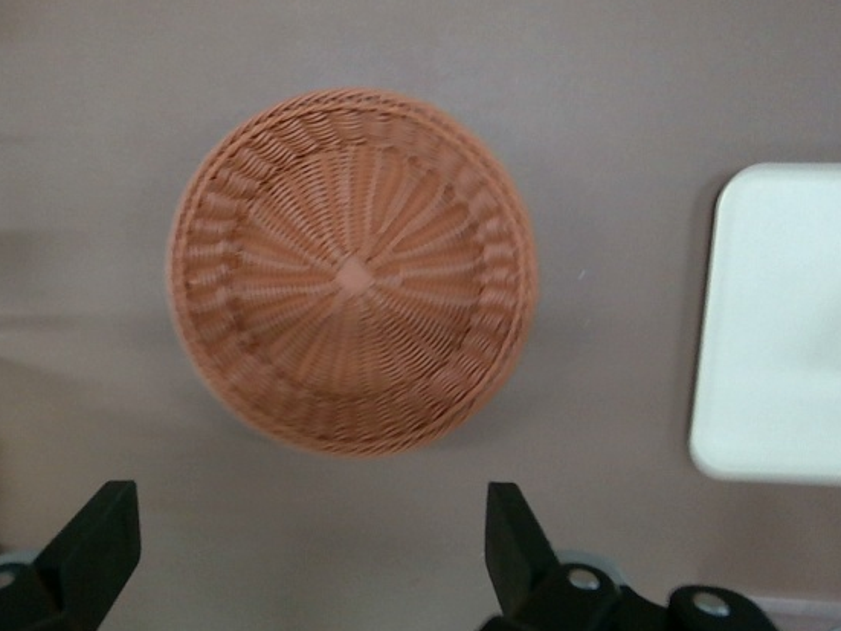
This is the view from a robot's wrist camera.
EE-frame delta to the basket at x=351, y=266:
0.6 cm to the right / 2.4 cm up / 35.7 cm forward
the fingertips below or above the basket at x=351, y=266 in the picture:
below
